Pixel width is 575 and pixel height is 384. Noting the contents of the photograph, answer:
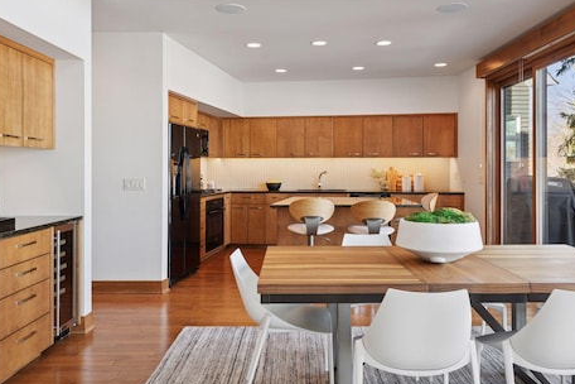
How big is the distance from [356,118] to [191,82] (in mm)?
3020

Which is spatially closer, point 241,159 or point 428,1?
point 428,1

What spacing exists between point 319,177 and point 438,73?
2515 millimetres

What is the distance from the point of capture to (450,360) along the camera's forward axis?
2033 millimetres

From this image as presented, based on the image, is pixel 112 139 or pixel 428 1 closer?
pixel 428 1

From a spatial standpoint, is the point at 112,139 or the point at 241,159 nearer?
the point at 112,139

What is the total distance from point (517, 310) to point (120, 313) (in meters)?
3.24

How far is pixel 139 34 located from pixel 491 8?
335 centimetres

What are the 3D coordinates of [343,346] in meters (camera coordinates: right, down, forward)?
(0.27, 0.74, 2.43)

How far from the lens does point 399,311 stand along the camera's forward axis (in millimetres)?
1968

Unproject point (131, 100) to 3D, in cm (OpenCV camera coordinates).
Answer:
(-157, -93, 512)

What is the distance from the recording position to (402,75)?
7454mm

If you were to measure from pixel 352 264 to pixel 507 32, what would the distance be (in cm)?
360

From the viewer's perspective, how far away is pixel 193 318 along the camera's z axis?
4.33 m

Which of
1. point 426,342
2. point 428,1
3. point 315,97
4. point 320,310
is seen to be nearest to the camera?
point 426,342

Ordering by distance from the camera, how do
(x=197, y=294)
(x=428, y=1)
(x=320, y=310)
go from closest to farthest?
(x=320, y=310) < (x=428, y=1) < (x=197, y=294)

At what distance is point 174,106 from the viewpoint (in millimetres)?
5543

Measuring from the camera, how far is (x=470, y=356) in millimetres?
2142

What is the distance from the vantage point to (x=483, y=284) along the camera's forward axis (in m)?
2.13

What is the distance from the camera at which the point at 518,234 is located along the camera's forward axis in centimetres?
555

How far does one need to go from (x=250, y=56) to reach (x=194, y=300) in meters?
2.97

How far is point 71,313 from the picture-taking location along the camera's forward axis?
3.87 metres

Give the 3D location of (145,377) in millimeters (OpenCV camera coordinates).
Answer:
(-863, 1127, 3159)
